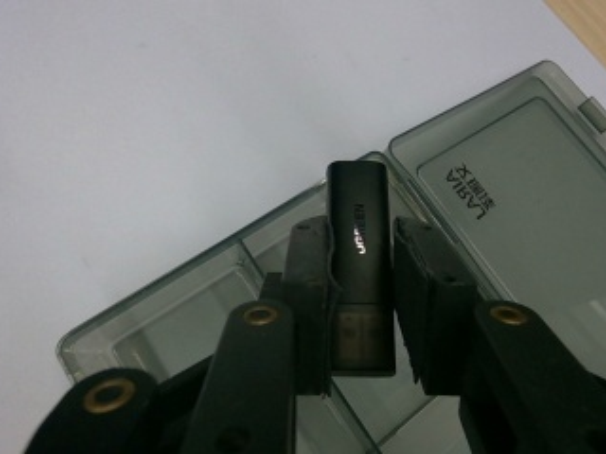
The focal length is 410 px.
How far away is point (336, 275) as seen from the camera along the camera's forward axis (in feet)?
0.301

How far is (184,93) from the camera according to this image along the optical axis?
0.205m

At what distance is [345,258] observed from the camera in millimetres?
93

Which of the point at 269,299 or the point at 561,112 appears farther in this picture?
the point at 561,112

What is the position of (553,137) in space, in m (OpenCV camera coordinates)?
(0.133, -0.048, 0.209)

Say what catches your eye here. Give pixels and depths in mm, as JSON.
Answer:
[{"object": "cells", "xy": [161, 322], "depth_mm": 171}, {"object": "lid", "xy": [540, 190], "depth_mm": 200}, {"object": "small black USB stick", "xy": [356, 201], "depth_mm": 97}]

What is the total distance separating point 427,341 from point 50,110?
0.199 metres

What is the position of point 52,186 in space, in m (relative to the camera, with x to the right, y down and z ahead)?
(-0.109, -0.018, 0.185)

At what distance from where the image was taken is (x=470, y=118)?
198 mm

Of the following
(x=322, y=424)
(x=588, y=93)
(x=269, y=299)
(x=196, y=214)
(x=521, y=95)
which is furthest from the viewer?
(x=588, y=93)

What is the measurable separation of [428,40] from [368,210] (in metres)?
0.179

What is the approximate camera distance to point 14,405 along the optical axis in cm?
15.9

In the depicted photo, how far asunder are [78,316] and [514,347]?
16.5 cm

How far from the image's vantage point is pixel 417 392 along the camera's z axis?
172 mm

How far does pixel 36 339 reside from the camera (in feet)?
0.545

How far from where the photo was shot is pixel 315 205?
0.633 ft

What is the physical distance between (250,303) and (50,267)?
137mm

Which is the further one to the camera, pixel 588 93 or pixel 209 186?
pixel 588 93
